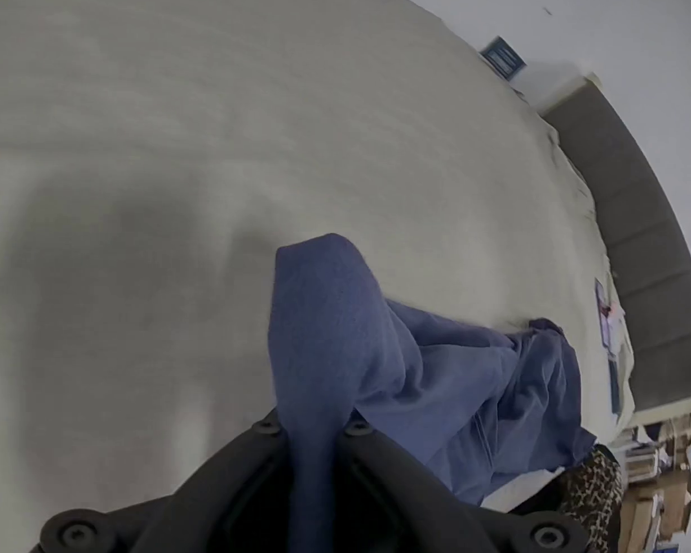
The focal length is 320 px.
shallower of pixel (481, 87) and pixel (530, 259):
Pixel (530, 259).
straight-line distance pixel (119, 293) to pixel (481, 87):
80.2 centimetres.
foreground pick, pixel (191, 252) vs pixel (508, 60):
Pixel (191, 252).
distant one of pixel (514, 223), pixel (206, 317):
Pixel (514, 223).
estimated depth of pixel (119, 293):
13.1 centimetres.
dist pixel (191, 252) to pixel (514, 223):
43.5 centimetres.
